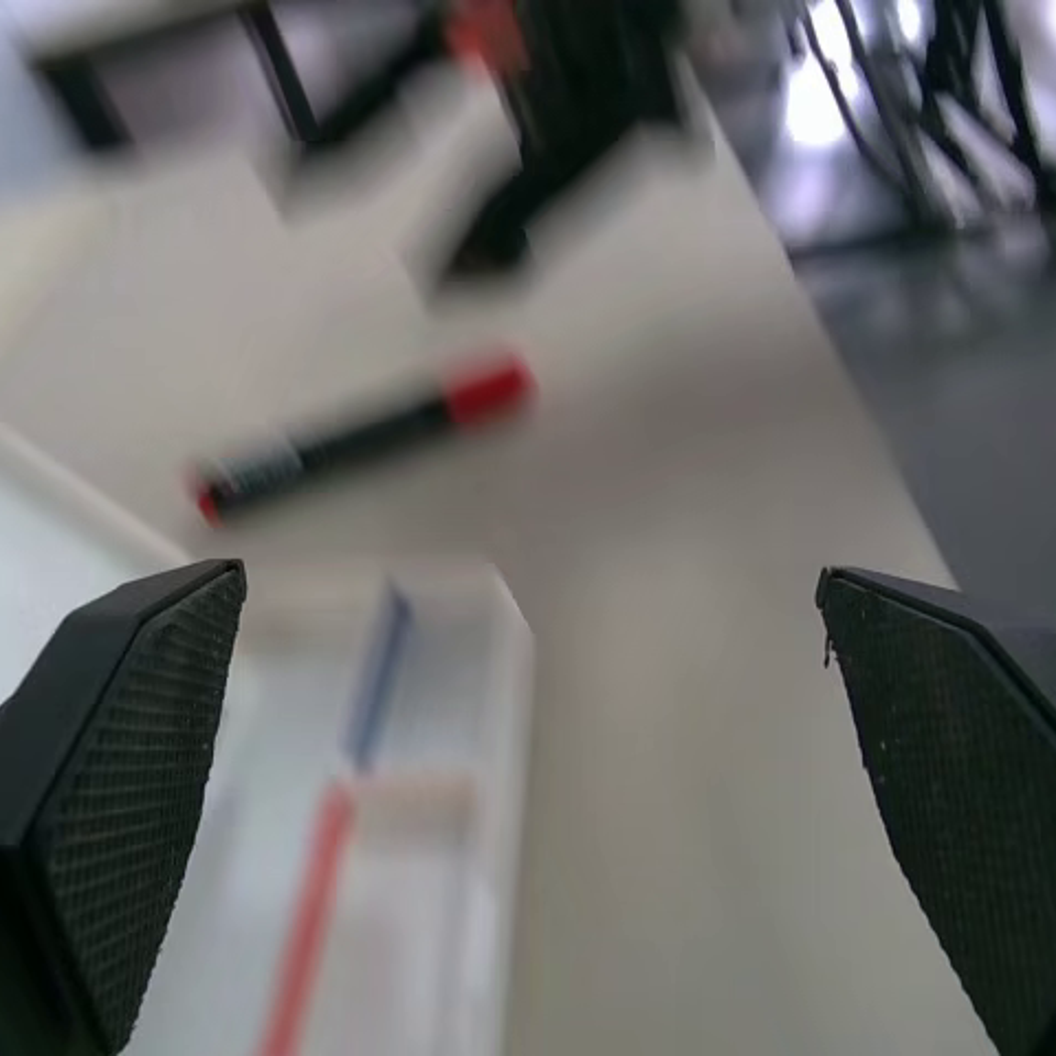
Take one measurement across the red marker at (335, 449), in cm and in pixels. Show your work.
Actual size ≈ 12.6 cm
Edge pixels: (199, 502), (528, 376)
Apparent size = √((528 − 199)² + (502 − 376)²) = 352 px
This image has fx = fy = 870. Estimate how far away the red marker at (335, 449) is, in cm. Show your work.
Distance from the camera = focal length × actual size / apparent size = 870 × 12.6 / 352 = 31.1 cm
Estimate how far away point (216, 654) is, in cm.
9.4
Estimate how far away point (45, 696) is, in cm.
6.5
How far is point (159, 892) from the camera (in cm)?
7.5
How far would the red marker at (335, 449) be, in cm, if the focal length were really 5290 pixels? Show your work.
Distance from the camera = focal length × actual size / apparent size = 5290 × 12.6 / 352 = 189.4 cm
